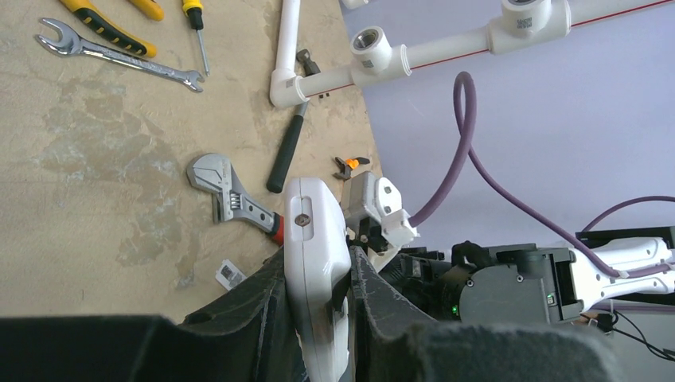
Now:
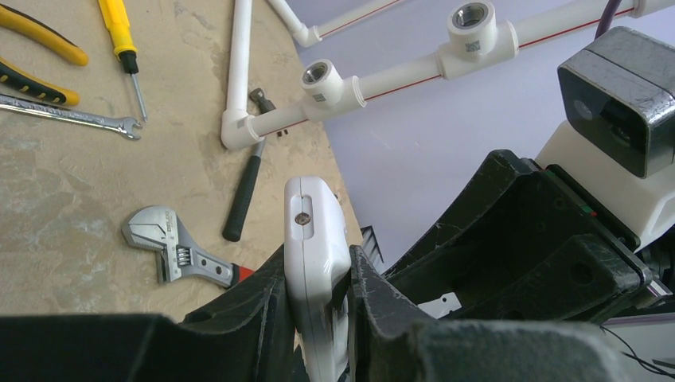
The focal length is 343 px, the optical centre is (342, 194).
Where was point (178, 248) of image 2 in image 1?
[231, 193]
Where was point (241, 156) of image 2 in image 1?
[286, 114]
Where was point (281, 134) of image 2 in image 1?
[322, 95]
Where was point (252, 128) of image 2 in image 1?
[300, 89]
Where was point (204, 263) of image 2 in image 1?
[251, 208]
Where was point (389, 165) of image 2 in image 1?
[423, 135]
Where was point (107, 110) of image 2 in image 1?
[177, 63]
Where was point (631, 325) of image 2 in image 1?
[642, 312]
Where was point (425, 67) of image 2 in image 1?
[474, 40]
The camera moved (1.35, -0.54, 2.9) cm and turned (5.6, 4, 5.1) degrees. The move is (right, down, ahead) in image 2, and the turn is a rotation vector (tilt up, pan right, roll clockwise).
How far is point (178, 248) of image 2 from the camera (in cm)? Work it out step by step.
Match in image 1: (231, 193)
Lens distortion: small
Without the rotation = (231, 193) rotated by (-5.6, -4, -5.1) degrees = (205, 238)
Shift in x = 205 − 178 = 27 px
Pixels from centre = 205 − 342 = -137 px
Depth = (focal length × move right − pixels from centre × move ahead) ÷ shift = (343 × 1.35 − (-137) × 2.9) ÷ 27 = (463.05 − (-397.3)) ÷ 27 = 860.35 ÷ 27 = 31.9 cm
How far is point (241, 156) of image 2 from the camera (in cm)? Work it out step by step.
Match in image 1: (286, 114)
Lens distortion: small
Without the rotation = (286, 114) rotated by (-5.6, -4, -5.1) degrees = (257, 154)
Shift in x = 257 − 241 = 16 px
Pixels from centre = 257 − 342 = -85 px
Depth = (focal length × move right − pixels from centre × move ahead) ÷ shift = (343 × 1.35 − (-85) × 2.9) ÷ 16 = (463.05 − (-246.5)) ÷ 16 = 709.55 ÷ 16 = 44.3 cm
